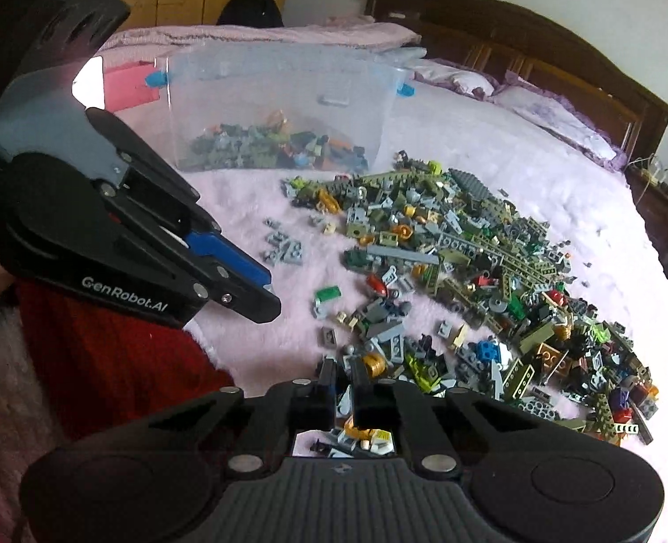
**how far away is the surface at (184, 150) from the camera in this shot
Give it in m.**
0.33 m

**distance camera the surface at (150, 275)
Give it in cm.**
9 cm

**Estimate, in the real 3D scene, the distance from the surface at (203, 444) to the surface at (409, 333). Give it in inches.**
7 in

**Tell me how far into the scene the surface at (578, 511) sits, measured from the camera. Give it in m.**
0.03 m

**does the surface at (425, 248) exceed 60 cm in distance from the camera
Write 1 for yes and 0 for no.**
0

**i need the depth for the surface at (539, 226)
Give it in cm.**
37 cm

